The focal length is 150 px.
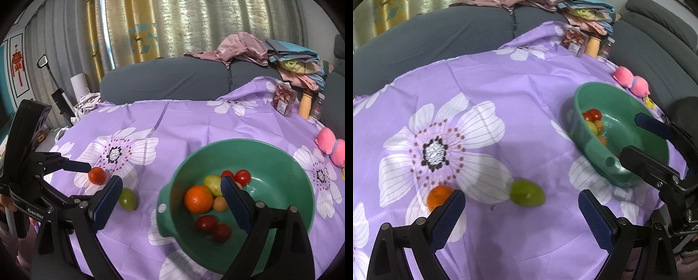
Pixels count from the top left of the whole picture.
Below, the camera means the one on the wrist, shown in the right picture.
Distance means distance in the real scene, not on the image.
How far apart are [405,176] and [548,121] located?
0.785 ft

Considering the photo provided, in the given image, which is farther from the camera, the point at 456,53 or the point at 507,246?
the point at 456,53

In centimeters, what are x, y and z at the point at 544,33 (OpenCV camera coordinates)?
(8.1, -43.8, 47.6)

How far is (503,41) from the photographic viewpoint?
482 mm

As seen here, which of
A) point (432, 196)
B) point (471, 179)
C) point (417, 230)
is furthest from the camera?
point (471, 179)

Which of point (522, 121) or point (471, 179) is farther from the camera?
point (522, 121)

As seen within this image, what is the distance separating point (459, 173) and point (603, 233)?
0.614 feet

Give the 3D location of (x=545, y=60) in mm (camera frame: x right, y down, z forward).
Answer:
(60, -238, 389)

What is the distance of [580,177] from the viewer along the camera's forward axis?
0.178 m

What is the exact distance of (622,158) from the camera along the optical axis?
0.090 metres

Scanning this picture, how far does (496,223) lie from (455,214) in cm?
8.6

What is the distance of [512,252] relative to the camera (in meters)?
0.130

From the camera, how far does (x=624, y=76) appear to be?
44.5 cm

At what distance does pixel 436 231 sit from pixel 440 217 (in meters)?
0.010

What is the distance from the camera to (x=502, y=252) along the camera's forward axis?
12.9 cm

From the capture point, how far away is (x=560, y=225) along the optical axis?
0.493 ft

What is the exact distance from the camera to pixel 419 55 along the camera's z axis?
0.347m
